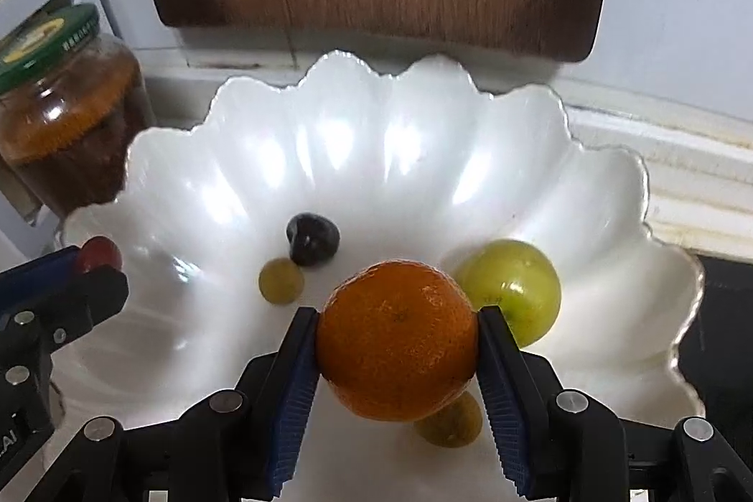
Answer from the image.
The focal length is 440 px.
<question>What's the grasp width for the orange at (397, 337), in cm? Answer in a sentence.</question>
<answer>The real width of the orange at (397, 337) is roughly 4.0 cm.</answer>
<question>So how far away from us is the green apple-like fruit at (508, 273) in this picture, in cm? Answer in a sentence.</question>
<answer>From where the picture was taken, the green apple-like fruit at (508, 273) is about 17.0 cm away.</answer>
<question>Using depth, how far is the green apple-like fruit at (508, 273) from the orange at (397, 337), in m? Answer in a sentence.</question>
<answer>A straight line from the green apple-like fruit at (508, 273) to the orange at (397, 337) would be 0.083 m long.</answer>
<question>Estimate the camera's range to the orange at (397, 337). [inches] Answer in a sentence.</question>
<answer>The estimated depth of the orange at (397, 337) from the camera is 4.0 in.</answer>
